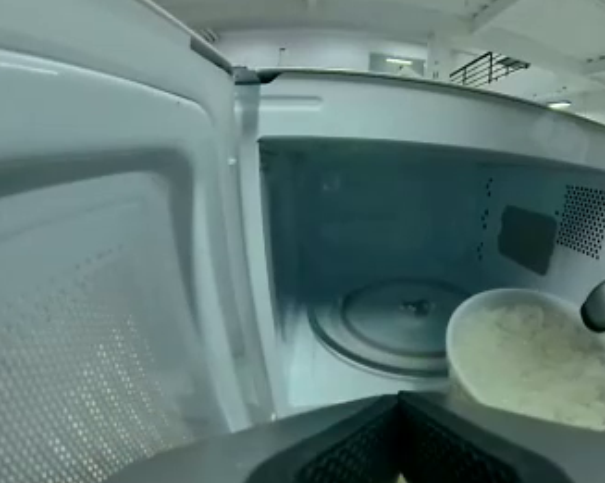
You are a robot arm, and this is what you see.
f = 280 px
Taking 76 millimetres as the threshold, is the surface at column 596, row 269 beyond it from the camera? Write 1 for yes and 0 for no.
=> 1
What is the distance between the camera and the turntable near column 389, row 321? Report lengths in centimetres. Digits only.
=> 29.1
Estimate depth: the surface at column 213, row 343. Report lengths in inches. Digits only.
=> 4.8
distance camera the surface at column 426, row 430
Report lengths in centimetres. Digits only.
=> 7.3
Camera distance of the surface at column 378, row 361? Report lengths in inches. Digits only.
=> 8.8
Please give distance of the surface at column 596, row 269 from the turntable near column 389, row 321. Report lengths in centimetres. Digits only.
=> 22.5
